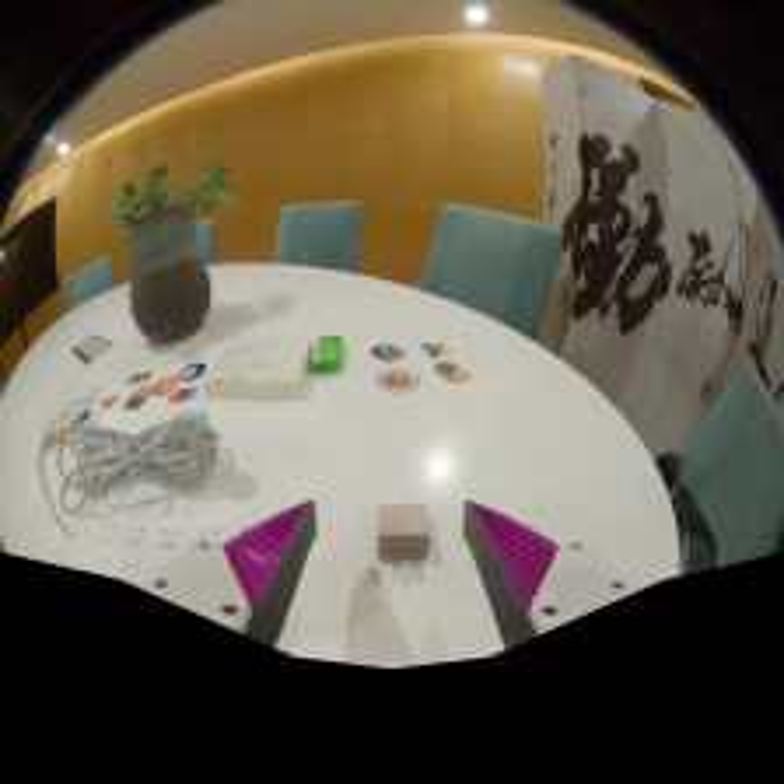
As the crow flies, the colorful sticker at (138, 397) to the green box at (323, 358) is 13.0 in.
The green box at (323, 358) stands 0.9 in high.
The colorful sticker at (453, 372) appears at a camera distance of 17.7 in.
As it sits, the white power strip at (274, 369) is 1.2 in tall.
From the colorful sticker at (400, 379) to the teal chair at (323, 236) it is 44.2 in.
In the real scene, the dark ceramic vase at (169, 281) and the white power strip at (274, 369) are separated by 12.5 in, point to point.
